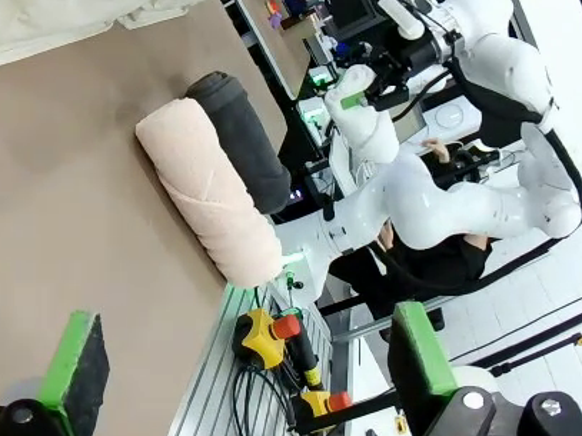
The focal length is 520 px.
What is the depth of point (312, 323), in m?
1.154
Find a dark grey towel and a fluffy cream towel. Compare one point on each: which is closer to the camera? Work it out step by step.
Dark grey towel: at (218, 90), depth ≈ 65.7 cm
Fluffy cream towel: at (199, 176), depth ≈ 51.7 cm
Compare the depths: 51.7 < 65.7
Closer to the camera: fluffy cream towel
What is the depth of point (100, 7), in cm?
41.2
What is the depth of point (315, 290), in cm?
109.3
